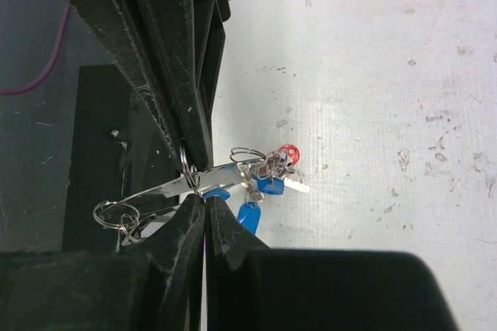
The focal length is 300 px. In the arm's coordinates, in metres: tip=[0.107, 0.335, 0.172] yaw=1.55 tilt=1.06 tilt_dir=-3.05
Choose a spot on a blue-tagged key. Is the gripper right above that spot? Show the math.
Blue-tagged key: pixel (250, 212)
Going straight down, the gripper lands at: (238, 210)
Gap right in the image ≈ 0.013 m
Gap up in the image ≈ -0.002 m
Image right, in the arm's axes = (cos(yaw), sin(yaw)) = (cos(1.55), sin(1.55)) = (0.021, 1.000)
Image up, in the arm's axes = (-sin(yaw), cos(yaw)) = (-1.000, 0.021)
Move = gap right * image right + gap up * image up = 0.013 * (0.021, 1.000) + (-0.002) * (-1.000, 0.021) = (0.002, 0.013) m
Goal = tip + move = (0.107, 0.335) + (0.002, 0.013) = (0.109, 0.348) m
Distance to move = sqrt(0.002^2 + 0.013^2) = 0.013 m
Lined up (within 0.02 m)? 0.013 < 0.02, so yes
